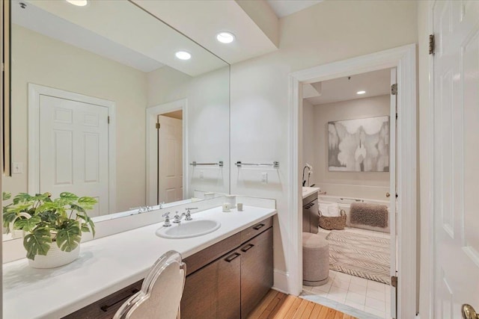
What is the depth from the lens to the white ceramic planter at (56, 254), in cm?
97.9
